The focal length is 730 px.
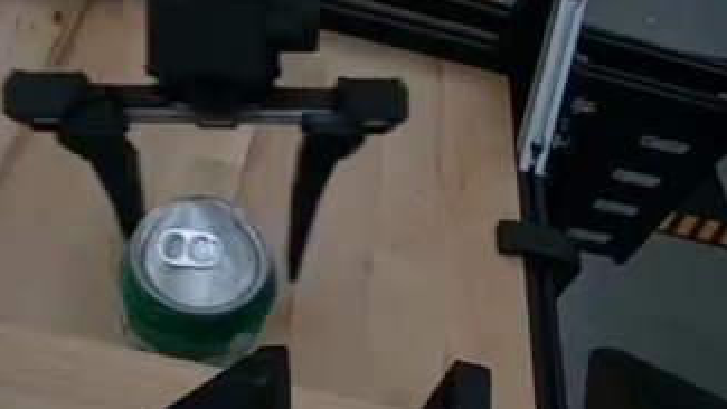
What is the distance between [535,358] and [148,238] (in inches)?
10.03

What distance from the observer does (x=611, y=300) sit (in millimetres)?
1533

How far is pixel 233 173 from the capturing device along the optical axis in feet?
1.547

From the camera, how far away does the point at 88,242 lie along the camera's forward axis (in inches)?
16.26

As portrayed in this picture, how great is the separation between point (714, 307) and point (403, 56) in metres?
1.301

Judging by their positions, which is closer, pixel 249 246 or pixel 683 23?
pixel 249 246

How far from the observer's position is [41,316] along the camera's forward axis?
1.236 feet

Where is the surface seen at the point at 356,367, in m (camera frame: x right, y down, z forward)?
(-0.004, 0.092, 0.403)

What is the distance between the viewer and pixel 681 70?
0.631m

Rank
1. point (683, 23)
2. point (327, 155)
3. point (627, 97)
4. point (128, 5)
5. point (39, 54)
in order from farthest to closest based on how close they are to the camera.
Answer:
point (683, 23), point (627, 97), point (128, 5), point (39, 54), point (327, 155)

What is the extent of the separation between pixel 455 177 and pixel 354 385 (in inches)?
7.32

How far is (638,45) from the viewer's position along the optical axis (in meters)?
0.641

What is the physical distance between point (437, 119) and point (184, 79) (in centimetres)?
27.3

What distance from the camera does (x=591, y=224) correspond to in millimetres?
715

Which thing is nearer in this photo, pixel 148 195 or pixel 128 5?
pixel 148 195

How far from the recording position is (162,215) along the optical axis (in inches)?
11.39

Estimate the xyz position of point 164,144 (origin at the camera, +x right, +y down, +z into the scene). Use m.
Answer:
(-0.128, -0.038, 0.474)

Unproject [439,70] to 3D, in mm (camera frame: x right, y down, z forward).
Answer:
(61, -107, 593)

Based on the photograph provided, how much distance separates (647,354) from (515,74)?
1.068 m

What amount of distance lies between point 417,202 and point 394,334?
10.7 cm

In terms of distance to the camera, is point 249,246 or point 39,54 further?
point 39,54

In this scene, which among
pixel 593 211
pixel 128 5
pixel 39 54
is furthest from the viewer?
pixel 593 211

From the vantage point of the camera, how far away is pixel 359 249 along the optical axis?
0.458 meters
